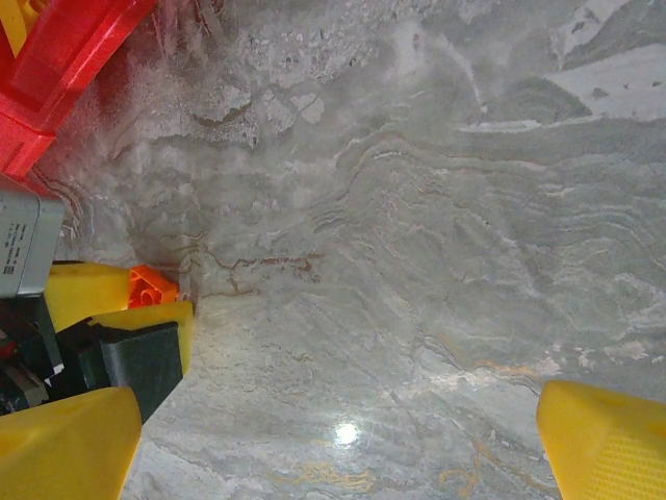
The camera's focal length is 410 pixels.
Prompt: Where in the image do you see the orange lego, and how far from the camera (in centimetres)?
Response: column 153, row 286, 24cm

